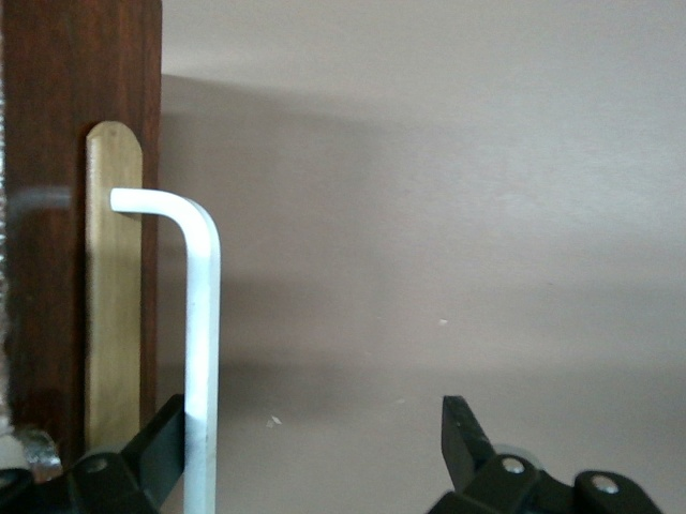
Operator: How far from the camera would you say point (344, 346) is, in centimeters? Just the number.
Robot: 28.6
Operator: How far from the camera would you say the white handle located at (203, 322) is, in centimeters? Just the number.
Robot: 12.7
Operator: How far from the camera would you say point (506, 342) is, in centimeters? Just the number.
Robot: 28.3
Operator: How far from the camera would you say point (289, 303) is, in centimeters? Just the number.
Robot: 28.5
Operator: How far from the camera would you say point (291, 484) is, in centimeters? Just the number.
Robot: 29.3
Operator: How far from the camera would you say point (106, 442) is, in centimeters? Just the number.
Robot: 13.9
